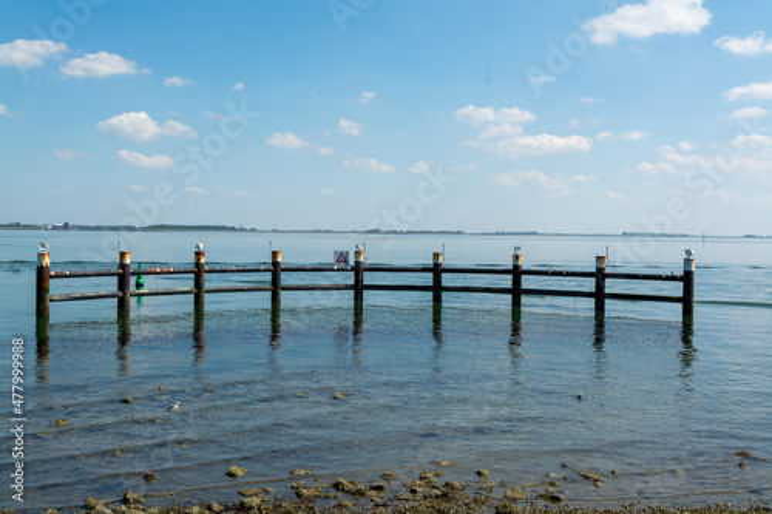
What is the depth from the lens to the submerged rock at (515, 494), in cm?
592.2
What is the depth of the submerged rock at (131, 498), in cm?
572.5
